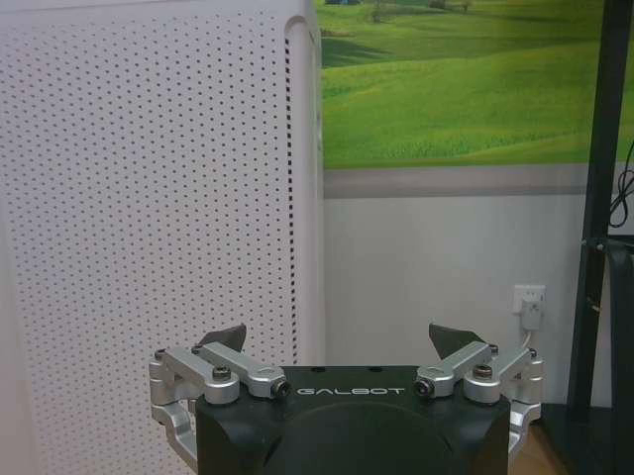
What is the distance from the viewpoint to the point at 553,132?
1.04 meters

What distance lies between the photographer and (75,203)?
66.0cm

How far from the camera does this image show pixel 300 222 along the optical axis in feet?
2.08

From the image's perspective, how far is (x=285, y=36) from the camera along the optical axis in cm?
58.1

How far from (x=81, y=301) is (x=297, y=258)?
397 millimetres

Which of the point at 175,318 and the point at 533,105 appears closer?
the point at 175,318

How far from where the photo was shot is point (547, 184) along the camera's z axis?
3.503 ft

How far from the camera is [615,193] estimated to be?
1020mm

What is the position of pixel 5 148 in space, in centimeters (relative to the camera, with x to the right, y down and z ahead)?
(-53.4, -16.4, 66.0)

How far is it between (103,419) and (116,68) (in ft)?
2.04

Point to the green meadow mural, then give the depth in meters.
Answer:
(466, 80), 1.050 meters

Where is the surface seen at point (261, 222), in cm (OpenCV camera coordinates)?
(-9.2, -3.6, 62.8)

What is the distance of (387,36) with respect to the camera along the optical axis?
1.06m

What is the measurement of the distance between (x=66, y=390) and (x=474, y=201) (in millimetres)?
1062

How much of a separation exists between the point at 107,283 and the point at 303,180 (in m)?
0.39

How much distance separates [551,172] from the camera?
3.481 feet

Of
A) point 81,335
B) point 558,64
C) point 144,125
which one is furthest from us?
point 558,64

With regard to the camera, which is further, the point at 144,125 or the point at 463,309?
the point at 463,309
